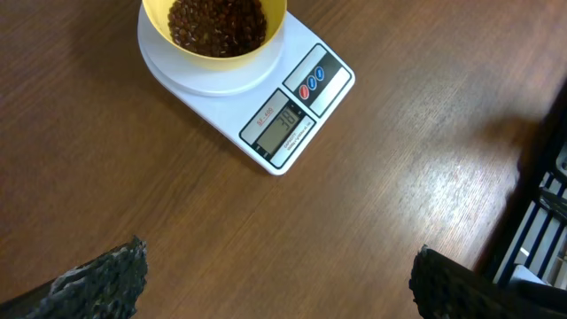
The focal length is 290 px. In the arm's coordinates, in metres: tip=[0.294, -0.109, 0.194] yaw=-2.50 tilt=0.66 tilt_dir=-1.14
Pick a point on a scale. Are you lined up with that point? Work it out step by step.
Scale: pixel (268, 101)
Going straight down, the gripper lands at: (250, 228)
Gap right in the image: about 0.015 m
Gap up in the image: about 0.130 m
Image right, in the arm's axes = (cos(yaw), sin(yaw)) = (cos(-2.50), sin(-2.50)) = (-0.801, -0.598)
Image up, in the arm's axes = (-sin(yaw), cos(yaw)) = (0.598, -0.801)
Move = gap right * image right + gap up * image up = 0.015 * (-0.801, -0.598) + 0.130 * (0.598, -0.801) = (0.066, -0.113) m
Goal = tip + move = (0.294, -0.109) + (0.066, -0.113) = (0.360, -0.222) m
Distance to move = sqrt(0.066^2 + (-0.113)^2) = 0.131 m
Lined up (within 0.02 m)? 0.131 >= 0.02, so no
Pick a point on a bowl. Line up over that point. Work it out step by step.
Bowl: pixel (199, 60)
Going straight down, the gripper lands at: (250, 228)
Gap right in the image: about -0.050 m
Gap up in the image: about 0.141 m
Image right, in the arm's axes = (cos(yaw), sin(yaw)) = (cos(-2.50), sin(-2.50)) = (-0.801, -0.598)
Image up, in the arm's axes = (-sin(yaw), cos(yaw)) = (0.598, -0.801)
Move = gap right * image right + gap up * image up = -0.050 * (-0.801, -0.598) + 0.141 * (0.598, -0.801) = (0.124, -0.083) m
Goal = tip + move = (0.294, -0.109) + (0.124, -0.083) = (0.418, -0.192) m
Distance to move = sqrt(0.124^2 + (-0.083)^2) = 0.149 m
Lined up before the move (within 0.02 m)? 0.149 >= 0.02, so no
